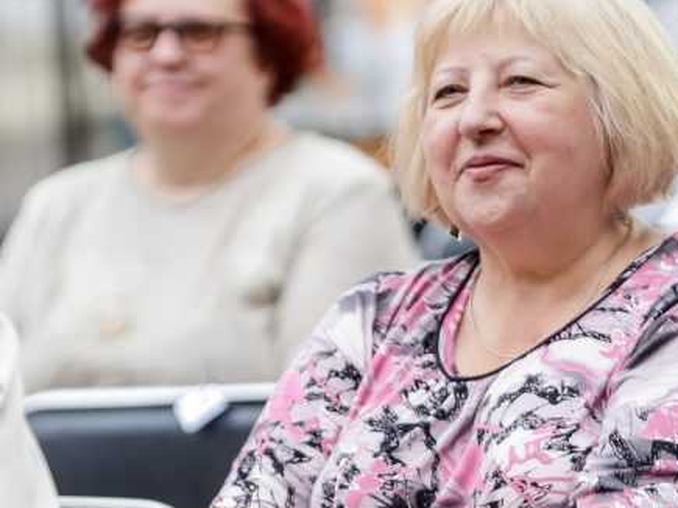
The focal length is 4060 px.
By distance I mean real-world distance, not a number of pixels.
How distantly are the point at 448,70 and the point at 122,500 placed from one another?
4.51 ft

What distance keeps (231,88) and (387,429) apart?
358 centimetres

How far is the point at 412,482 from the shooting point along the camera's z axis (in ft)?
18.3

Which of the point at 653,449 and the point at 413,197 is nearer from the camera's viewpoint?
the point at 653,449

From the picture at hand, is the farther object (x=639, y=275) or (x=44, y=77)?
(x=44, y=77)

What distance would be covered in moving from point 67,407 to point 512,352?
2.32 meters

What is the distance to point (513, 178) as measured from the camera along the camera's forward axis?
5.61 metres

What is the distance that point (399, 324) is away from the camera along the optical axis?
594cm

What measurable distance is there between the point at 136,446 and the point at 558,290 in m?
2.15

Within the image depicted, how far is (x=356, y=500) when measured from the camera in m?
5.64

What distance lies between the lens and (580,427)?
532cm

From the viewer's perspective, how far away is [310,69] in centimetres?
957

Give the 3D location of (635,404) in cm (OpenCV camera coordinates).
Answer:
(38, 19, 518)

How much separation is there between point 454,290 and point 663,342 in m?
0.73

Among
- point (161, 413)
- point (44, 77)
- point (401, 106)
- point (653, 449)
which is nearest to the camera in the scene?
point (653, 449)

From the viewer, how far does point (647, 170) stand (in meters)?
5.61

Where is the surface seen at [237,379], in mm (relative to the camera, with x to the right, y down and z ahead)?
(-216, 268, 8668)

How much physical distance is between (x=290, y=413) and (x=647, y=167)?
2.26ft

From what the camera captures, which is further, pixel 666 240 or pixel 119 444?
pixel 119 444

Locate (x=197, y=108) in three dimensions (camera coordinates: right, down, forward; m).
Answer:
(-0.32, -0.33, 9.14)

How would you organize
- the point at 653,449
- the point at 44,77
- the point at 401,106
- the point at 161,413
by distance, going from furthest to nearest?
the point at 44,77 > the point at 161,413 > the point at 401,106 > the point at 653,449

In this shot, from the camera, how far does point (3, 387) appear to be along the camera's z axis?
6494 mm

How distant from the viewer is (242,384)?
8.46 m
